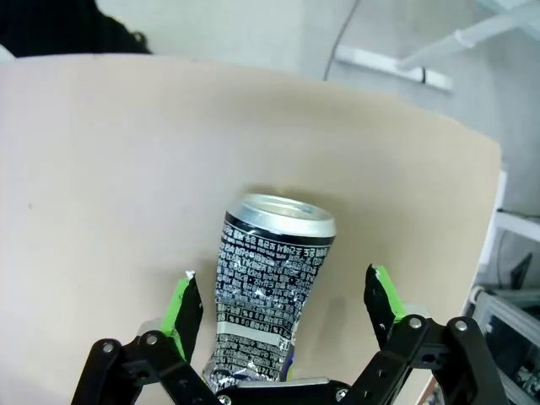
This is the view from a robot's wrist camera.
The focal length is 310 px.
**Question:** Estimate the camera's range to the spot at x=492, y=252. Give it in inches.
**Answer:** 37.7 inches

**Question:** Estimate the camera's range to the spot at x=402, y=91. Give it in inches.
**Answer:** 34.1 inches

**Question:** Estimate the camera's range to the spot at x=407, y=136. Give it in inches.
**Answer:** 5.6 inches

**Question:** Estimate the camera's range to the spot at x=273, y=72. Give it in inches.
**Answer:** 5.4 inches

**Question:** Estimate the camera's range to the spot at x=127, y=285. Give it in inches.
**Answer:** 6.3 inches

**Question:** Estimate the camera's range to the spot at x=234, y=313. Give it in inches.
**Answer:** 4.8 inches

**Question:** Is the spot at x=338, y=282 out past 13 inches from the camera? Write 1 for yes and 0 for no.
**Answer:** 0

